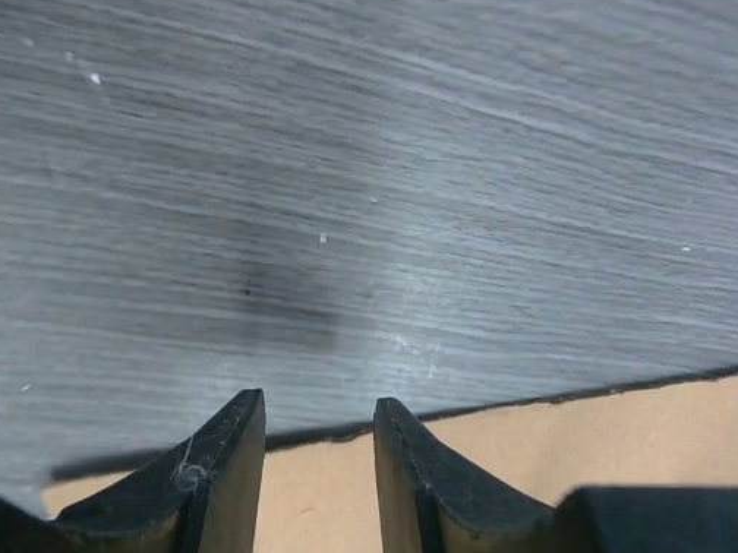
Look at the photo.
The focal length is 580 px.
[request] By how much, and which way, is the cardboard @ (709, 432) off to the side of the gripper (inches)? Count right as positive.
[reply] 5.8
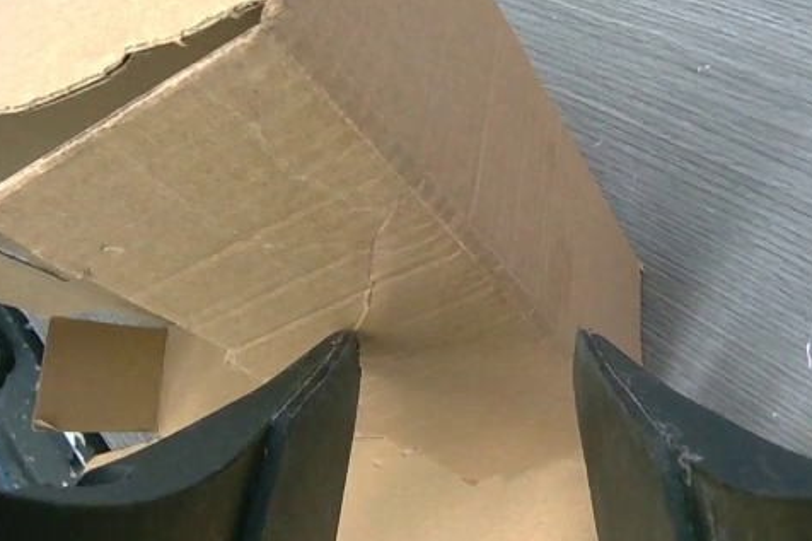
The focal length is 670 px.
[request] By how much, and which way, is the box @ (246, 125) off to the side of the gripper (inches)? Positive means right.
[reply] -1.2
